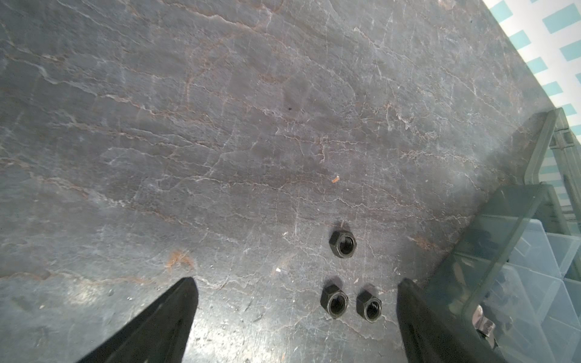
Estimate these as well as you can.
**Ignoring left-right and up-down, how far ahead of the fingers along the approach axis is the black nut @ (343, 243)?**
Looks like 7.8 centimetres.

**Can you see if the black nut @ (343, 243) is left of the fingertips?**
no

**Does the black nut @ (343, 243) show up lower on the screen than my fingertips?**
No.

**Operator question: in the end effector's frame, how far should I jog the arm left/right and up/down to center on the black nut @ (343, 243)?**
Move 4.7 centimetres to the right and 4.8 centimetres down.

